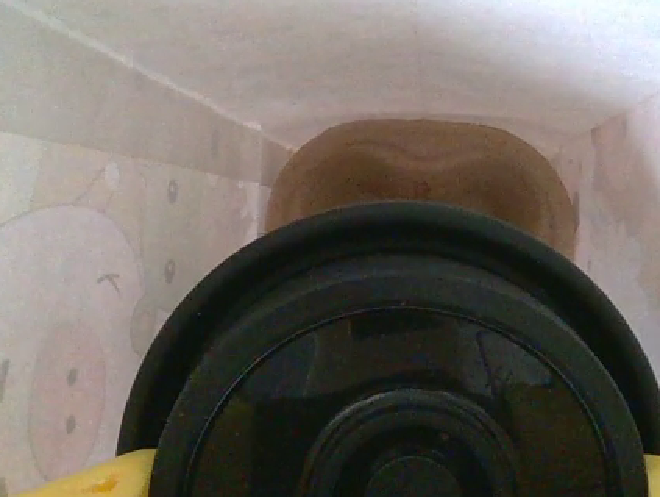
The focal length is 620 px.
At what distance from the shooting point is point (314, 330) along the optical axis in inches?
3.10

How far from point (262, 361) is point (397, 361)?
1.7cm

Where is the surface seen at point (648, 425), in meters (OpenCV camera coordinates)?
(0.047, 0.026, 0.086)

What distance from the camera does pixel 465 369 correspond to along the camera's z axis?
0.08 m

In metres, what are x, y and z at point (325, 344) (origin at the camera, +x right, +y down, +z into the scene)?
(0.000, 0.012, 0.079)

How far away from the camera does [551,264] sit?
0.09 metres

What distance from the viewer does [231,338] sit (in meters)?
0.08

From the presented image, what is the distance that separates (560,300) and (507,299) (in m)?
0.02

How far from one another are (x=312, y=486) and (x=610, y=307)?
0.163ft

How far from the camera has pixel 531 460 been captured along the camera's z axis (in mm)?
77

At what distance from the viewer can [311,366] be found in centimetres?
7.9

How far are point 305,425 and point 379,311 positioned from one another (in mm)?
17

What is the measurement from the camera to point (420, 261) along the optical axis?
8.4 centimetres

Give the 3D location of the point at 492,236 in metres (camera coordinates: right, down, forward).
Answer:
(0.024, -0.002, 0.088)

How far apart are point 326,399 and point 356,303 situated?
0.01 metres

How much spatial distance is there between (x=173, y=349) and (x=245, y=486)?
2.6 centimetres

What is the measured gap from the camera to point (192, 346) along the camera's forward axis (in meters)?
0.10

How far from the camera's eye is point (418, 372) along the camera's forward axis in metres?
0.08
